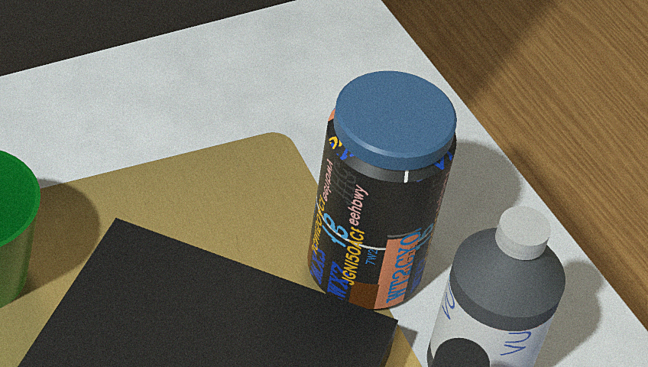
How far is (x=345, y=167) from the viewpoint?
0.754 metres

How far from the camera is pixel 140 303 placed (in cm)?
78.1

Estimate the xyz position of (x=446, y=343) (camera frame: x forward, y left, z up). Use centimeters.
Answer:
(68.0, -6.7, -8.7)

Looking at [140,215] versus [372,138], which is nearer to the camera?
[372,138]

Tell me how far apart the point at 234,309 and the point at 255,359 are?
40mm

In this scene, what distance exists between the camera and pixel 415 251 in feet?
2.651

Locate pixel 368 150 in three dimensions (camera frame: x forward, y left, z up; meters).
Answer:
(0.736, -0.026, 0.020)

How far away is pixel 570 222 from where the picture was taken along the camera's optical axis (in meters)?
1.873

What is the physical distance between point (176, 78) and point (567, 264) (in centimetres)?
33.1

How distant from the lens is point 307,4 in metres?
1.053

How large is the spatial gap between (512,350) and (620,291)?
108.2 centimetres

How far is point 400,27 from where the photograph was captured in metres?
1.047

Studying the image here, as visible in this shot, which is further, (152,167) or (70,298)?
(152,167)

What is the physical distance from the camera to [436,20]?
215.3cm

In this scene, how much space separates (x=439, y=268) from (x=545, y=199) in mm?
1054

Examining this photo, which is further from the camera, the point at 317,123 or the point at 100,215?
the point at 317,123

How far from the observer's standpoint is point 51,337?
0.757 m
